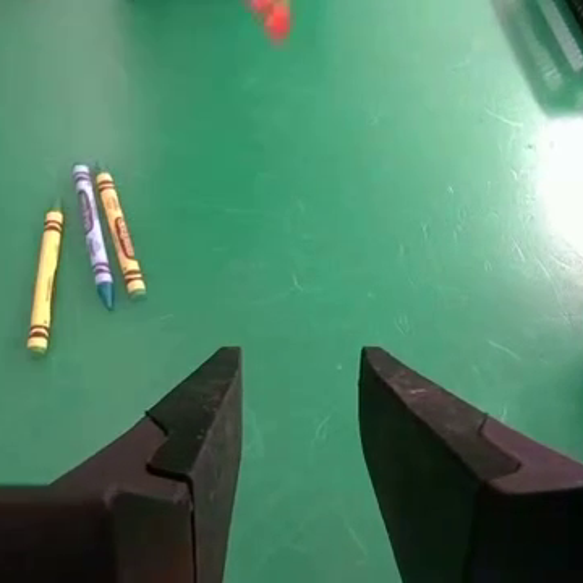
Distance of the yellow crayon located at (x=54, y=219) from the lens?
27.6 centimeters
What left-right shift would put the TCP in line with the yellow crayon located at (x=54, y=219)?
Left: 11.8 centimeters
